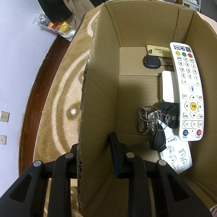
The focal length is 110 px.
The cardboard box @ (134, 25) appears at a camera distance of 130 millimeters.
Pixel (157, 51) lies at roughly 165 millimeters from the camera.
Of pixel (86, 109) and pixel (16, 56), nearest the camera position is pixel (86, 109).
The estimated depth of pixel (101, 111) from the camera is 98 millimeters.
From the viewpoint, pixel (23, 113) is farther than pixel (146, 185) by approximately 695 millimeters.
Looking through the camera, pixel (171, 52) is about 127 millimeters away.
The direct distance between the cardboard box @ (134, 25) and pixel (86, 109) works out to 160 millimeters.
